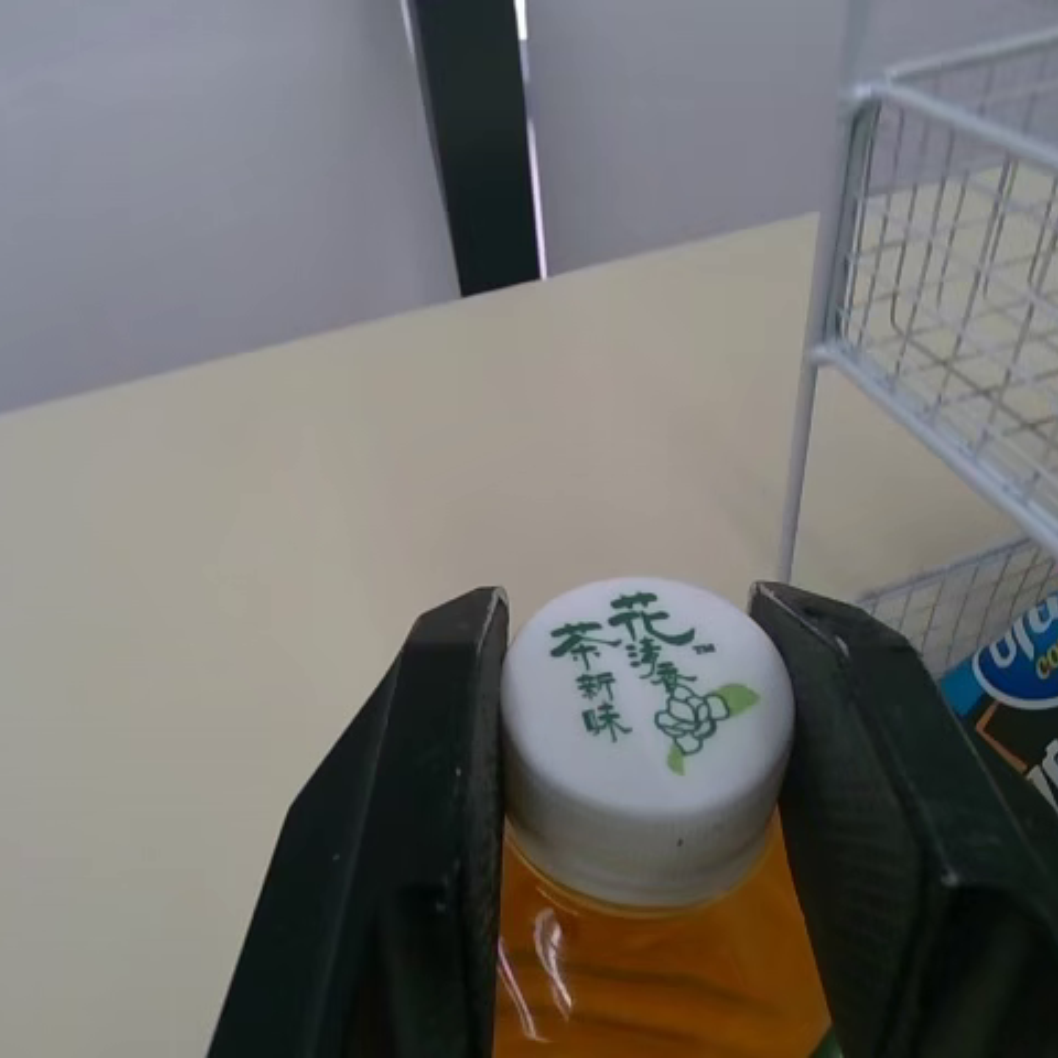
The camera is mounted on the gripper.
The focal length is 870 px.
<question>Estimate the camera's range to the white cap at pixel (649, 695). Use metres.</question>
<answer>The white cap at pixel (649, 695) sits about 0.083 m away.</answer>
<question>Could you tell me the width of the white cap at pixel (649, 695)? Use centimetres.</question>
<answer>Looks like 2.6 cm.</answer>
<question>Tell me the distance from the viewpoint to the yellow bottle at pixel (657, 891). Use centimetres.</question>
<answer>8.0 cm.</answer>
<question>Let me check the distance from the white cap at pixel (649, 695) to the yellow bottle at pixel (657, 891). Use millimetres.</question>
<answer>Just about 18 mm.</answer>
